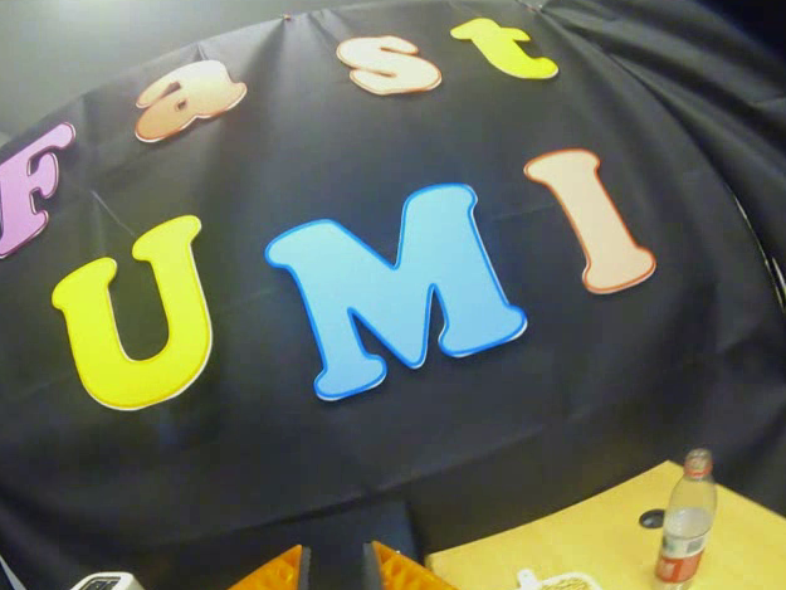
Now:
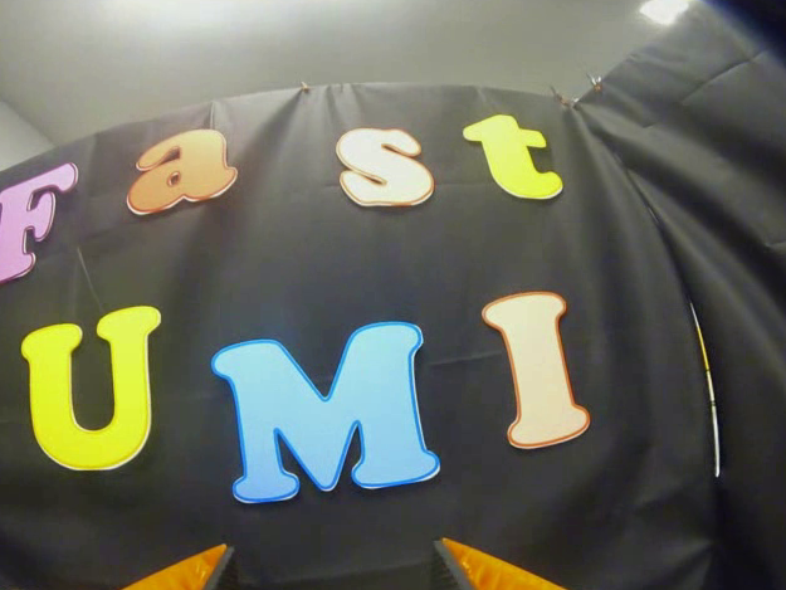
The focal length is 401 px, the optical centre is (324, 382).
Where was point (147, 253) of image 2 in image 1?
[169, 174]
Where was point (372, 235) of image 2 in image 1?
[398, 117]
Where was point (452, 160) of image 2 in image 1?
[449, 54]
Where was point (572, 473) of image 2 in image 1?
[655, 316]
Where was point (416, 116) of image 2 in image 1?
[401, 25]
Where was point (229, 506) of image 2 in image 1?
[313, 408]
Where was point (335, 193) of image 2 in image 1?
[349, 88]
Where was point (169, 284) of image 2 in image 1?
[201, 194]
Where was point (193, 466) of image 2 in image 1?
[264, 372]
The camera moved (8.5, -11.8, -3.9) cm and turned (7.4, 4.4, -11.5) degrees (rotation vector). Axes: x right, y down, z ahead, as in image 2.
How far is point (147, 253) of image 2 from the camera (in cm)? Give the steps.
In image 1: (169, 174)
Lens distortion: too large to triangulate
Depth by eye ≈ 61.7 cm
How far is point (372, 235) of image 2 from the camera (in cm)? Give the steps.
In image 1: (398, 117)
Lens distortion: too large to triangulate
Depth by eye ≈ 61.9 cm
